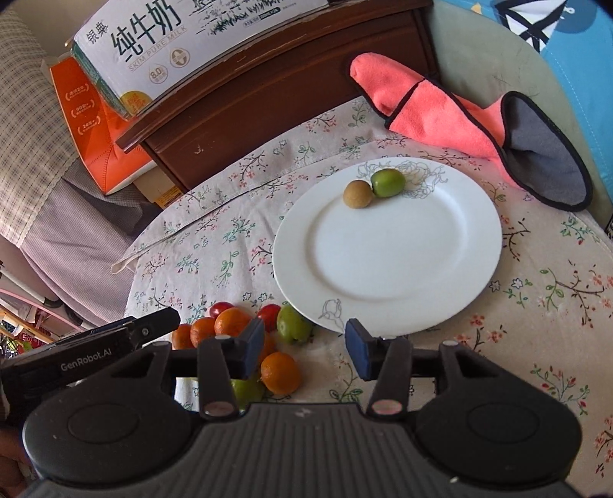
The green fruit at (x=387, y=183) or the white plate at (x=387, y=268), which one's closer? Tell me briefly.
Should be the white plate.

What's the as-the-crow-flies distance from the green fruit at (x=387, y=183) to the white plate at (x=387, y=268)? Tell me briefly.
Somewhere around 87 mm.

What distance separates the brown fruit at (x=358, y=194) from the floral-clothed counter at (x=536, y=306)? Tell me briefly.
Best guess: 189 mm.

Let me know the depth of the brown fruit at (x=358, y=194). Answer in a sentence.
It's 268 mm away.

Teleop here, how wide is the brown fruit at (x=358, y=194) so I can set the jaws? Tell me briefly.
30 mm

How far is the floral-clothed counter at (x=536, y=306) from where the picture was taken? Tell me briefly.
Maybe 151 mm.

